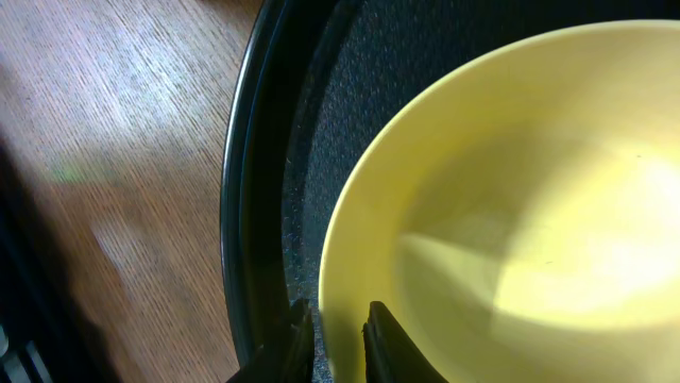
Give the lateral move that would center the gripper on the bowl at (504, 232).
It comes to 5.3 centimetres to the right.
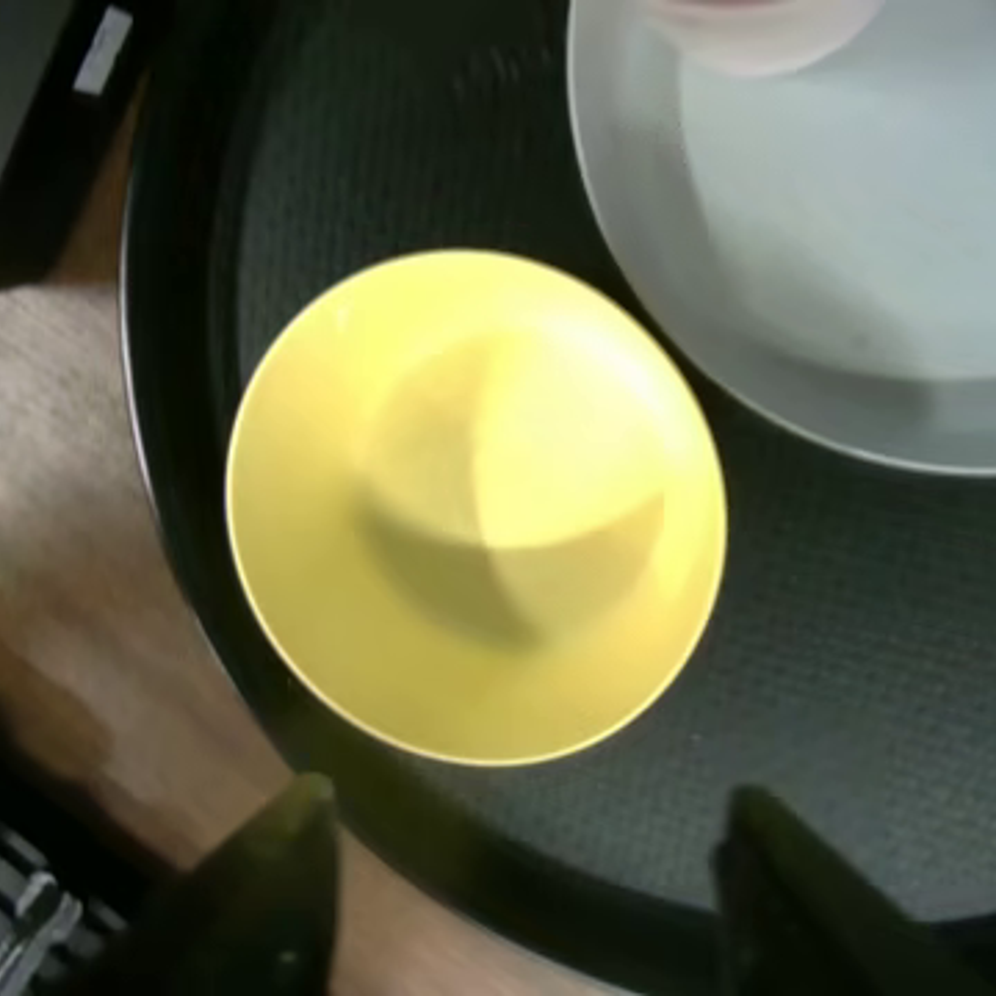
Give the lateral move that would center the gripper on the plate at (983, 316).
It comes to 10.9 centimetres to the right.
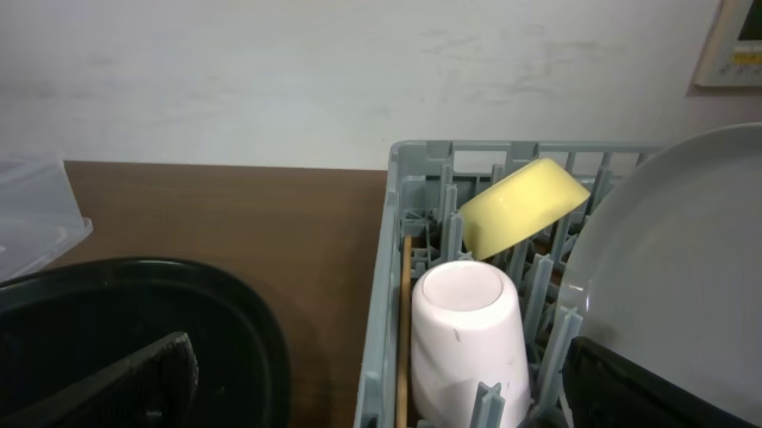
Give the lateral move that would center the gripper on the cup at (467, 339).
It comes to 4.6 centimetres to the right.
